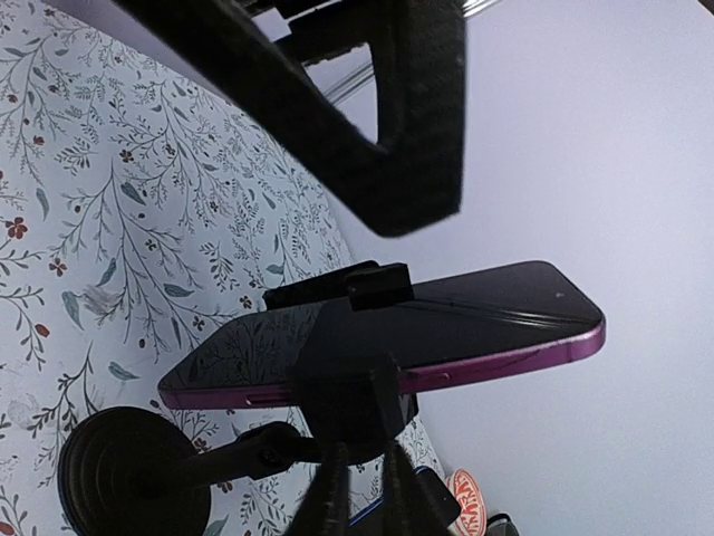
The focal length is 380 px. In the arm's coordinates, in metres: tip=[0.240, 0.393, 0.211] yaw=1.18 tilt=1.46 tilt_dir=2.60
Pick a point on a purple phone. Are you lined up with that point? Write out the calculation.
Purple phone: at (517, 318)
Going straight down, the gripper lands at: (112, 514)
Offset right in the picture ≈ 0.005 m
Offset up in the picture ≈ 0.026 m
Picture right, in the arm's axes = (cos(yaw), sin(yaw)) = (cos(1.18), sin(1.18)) = (0.381, 0.925)
Picture up, in the arm's axes = (-sin(yaw), cos(yaw)) = (-0.925, 0.381)
Move = offset right × picture right + offset up × picture up = 0.005 × (0.381, 0.925) + 0.026 × (-0.925, 0.381) = (-0.022, 0.015) m
Goal = tip + move = (0.240, 0.393) + (-0.022, 0.015) = (0.218, 0.408) m
Distance to move = √((-0.022)² + 0.015²) = 0.027 m
Lined up (within 0.02 m)? 0.027 ≥ 0.02, so no
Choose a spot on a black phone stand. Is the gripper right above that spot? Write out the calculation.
Black phone stand: at (132, 475)
Going straight down, the gripper lands at: (112, 514)
Offset right in the picture ≈ 0.005 m
Offset up in the picture ≈ 0.031 m
Picture right, in the arm's axes = (cos(yaw), sin(yaw)) = (cos(1.18), sin(1.18)) = (0.381, 0.925)
Picture up, in the arm's axes = (-sin(yaw), cos(yaw)) = (-0.925, 0.381)
Move = offset right × picture right + offset up × picture up = 0.005 × (0.381, 0.925) + 0.031 × (-0.925, 0.381) = (-0.027, 0.016) m
Goal = tip + move = (0.240, 0.393) + (-0.027, 0.016) = (0.213, 0.409) m
Distance to move = √((-0.027)² + 0.016²) = 0.031 m
Lined up (within 0.02 m)? 0.031 ≥ 0.02, so no
